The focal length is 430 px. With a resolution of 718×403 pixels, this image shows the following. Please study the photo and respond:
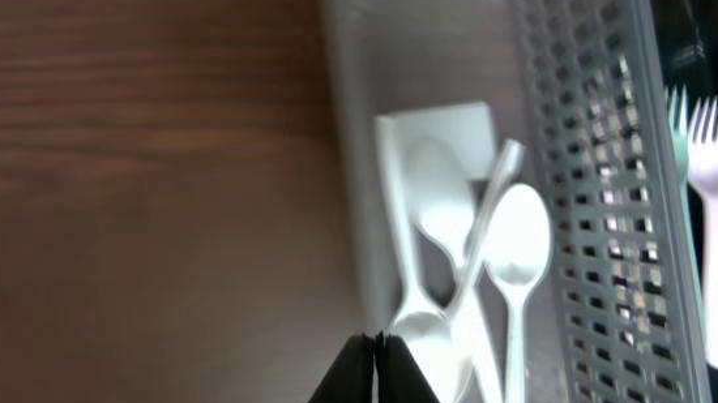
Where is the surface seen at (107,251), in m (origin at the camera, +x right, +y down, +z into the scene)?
(-0.139, 0.028, 0.236)

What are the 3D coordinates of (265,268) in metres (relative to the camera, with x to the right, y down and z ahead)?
(-0.053, 0.038, 0.242)

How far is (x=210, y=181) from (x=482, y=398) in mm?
201

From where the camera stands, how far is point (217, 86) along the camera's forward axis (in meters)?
0.24

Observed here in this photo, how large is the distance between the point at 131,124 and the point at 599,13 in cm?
24.5

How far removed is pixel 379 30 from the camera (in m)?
0.25

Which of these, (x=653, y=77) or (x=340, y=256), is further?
(x=340, y=256)

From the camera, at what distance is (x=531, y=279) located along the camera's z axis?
24.1 cm

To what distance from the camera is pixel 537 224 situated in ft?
0.77

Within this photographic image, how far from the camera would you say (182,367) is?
236mm

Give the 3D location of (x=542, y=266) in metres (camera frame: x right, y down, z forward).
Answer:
(0.105, 0.038, 0.239)

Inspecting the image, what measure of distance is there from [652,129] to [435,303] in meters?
0.14

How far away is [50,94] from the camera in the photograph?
0.24m

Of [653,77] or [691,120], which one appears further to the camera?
[691,120]

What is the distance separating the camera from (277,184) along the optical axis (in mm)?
245

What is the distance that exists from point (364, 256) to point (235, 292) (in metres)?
0.08

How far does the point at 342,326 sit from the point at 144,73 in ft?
0.60

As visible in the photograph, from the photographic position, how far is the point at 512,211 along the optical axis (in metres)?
0.24

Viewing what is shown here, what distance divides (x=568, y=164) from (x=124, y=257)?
24.7 centimetres

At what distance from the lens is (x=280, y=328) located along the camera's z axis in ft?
0.79
